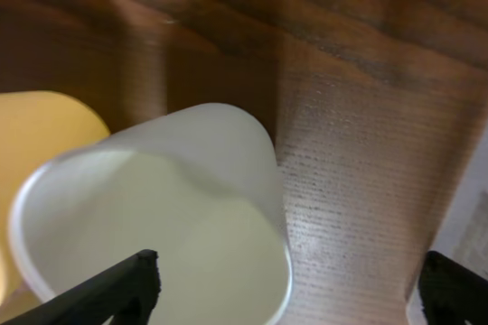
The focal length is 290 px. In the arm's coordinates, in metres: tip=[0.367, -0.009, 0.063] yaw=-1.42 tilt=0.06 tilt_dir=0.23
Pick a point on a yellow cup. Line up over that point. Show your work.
Yellow cup: pixel (46, 125)
Going straight down, the gripper lands at: (284, 174)
Offset right in the image ≈ -0.097 m
Offset up in the image ≈ 0.036 m
Image right, in the arm's axes = (cos(yaw), sin(yaw)) = (cos(-1.42), sin(-1.42)) = (0.150, -0.989)
Image up, in the arm's axes = (-sin(yaw), cos(yaw)) = (0.989, 0.150)
Move = offset right × image right + offset up × image up = -0.097 × (0.150, -0.989) + 0.036 × (0.989, 0.150) = (0.021, 0.101) m
Target = tip + move = (0.367, -0.009) + (0.021, 0.101) = (0.388, 0.092) m
Distance to move = √(0.021² + 0.101²) = 0.103 m
Lined up before moving (within 0.02 m)? 0.103 ≥ 0.02, so no
